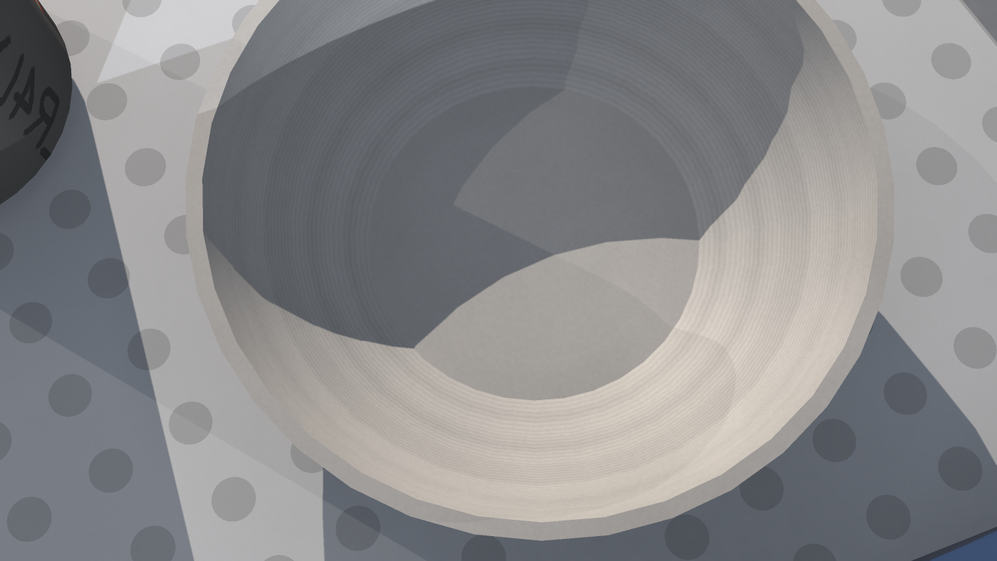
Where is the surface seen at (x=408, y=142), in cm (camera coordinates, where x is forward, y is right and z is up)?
(26.0, -1.9, 2.9)

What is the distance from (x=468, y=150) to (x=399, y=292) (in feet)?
0.11

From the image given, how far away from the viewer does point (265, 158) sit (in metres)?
0.24

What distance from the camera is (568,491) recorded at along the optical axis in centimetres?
22.1

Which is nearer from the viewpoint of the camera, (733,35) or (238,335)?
(238,335)

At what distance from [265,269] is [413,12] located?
0.203 ft

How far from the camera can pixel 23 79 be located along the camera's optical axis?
237mm

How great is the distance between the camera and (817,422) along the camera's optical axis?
248mm

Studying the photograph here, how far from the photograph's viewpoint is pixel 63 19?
0.27 meters

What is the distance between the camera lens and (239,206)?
23.3cm

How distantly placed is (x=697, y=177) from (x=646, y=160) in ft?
0.04

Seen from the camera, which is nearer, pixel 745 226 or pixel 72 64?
pixel 745 226

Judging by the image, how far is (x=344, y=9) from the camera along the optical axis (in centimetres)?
24.5

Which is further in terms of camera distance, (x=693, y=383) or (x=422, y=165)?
(x=422, y=165)

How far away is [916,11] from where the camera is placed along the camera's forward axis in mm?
274

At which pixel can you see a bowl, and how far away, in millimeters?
(540, 245), 254 millimeters

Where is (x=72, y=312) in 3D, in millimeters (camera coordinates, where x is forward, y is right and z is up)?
(254, -87, -6)

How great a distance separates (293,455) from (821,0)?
0.493 feet
